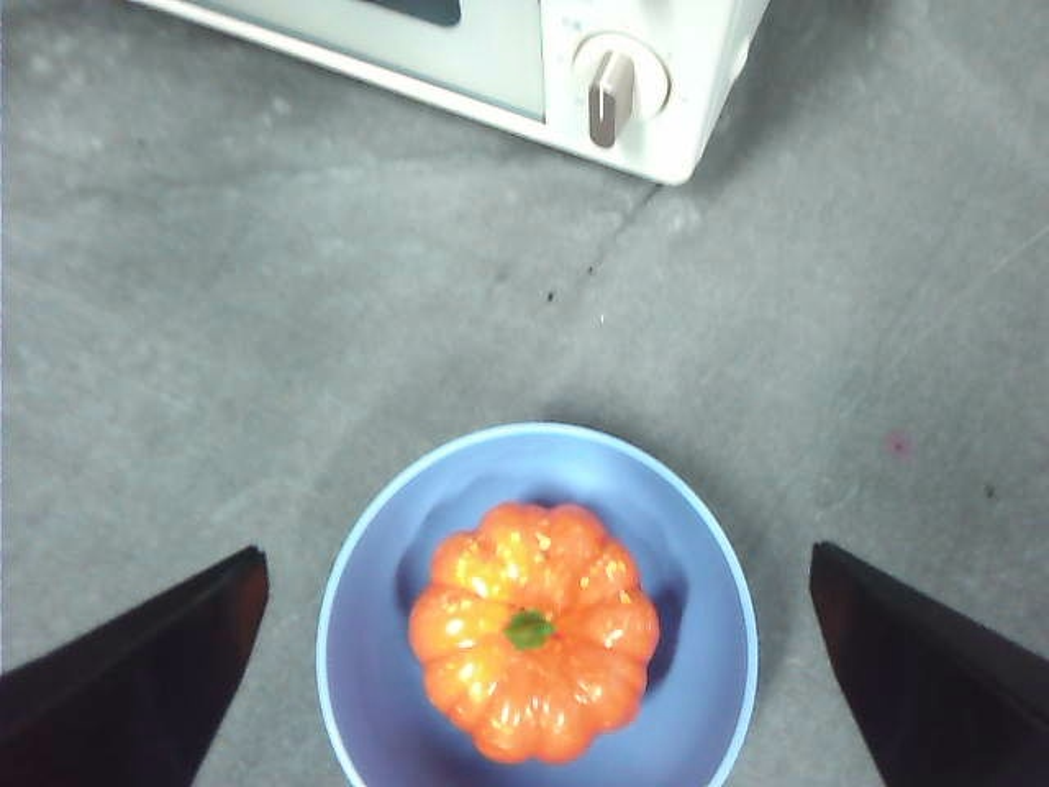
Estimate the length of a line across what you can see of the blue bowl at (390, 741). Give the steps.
Real size ≈ 13.4 cm
Opposite edges: (323, 605), (751, 605)
Apparent size = 751 − 323 = 428 px
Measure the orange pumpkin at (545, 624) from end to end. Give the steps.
Real size ≈ 7.6 cm
Opposite edges: (431, 701), (634, 566)
Apparent size = √((634 − 431)² + (701 − 566)²) = 244 px
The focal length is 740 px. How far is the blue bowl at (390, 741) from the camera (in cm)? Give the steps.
Distance = focal length × real size ÷ apparent size = 740 × 13.4 ÷ 428 = 23.2 cm
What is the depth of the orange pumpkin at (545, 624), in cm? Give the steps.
Distance = focal length × real size ÷ apparent size = 740 × 7.6 ÷ 244 = 23.0 cm
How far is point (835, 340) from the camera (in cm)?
31.4
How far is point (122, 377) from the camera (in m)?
0.322
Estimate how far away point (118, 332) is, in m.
0.329
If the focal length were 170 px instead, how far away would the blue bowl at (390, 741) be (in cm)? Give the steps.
Distance = focal length × real size ÷ apparent size = 170 × 13.4 ÷ 428 = 5.3 cm
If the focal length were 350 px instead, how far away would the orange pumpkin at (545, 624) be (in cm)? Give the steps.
Distance = focal length × real size ÷ apparent size = 350 × 7.6 ÷ 244 = 10.9 cm
